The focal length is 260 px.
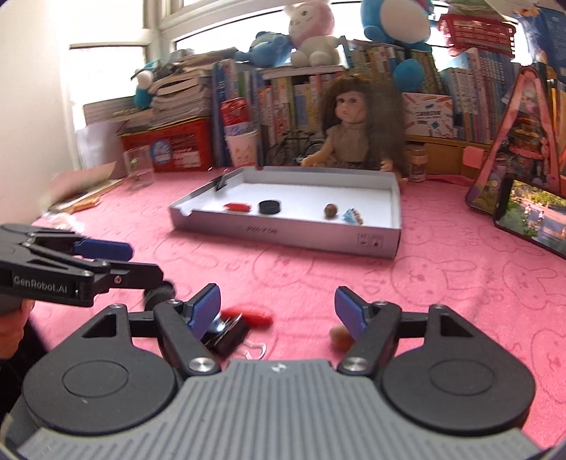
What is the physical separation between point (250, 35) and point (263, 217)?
0.769m

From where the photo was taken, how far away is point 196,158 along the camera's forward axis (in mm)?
702

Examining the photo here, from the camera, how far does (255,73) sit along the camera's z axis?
1.963 feet

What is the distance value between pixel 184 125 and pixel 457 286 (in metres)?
0.716

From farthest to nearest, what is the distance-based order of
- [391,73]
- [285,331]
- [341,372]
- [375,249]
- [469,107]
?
[391,73]
[469,107]
[375,249]
[285,331]
[341,372]

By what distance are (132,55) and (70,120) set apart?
0.390 m

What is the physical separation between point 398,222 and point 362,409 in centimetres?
25.8

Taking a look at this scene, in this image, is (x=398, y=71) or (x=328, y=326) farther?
(x=398, y=71)

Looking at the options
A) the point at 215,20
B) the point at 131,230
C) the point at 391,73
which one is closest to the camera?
the point at 131,230

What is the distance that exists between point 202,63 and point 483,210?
29.75 inches

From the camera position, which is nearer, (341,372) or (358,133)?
(341,372)

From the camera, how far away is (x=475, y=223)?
31.3 cm

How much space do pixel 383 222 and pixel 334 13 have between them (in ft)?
2.011

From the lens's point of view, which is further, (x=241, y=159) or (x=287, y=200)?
(x=241, y=159)

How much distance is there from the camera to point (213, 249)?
0.995 ft

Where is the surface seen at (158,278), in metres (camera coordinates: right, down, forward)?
(-0.097, 0.042, 0.193)

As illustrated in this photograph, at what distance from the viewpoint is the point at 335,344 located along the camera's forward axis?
0.561 feet

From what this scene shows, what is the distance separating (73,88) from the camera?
0.574 meters

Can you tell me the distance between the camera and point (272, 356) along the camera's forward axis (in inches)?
6.69

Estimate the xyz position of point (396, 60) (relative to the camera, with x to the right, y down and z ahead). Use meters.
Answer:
(0.280, -0.397, 0.497)

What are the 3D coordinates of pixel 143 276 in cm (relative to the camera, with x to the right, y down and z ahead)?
(-10.5, 3.9, 18.1)

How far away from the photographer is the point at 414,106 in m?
0.479

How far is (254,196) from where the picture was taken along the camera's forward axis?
457 millimetres
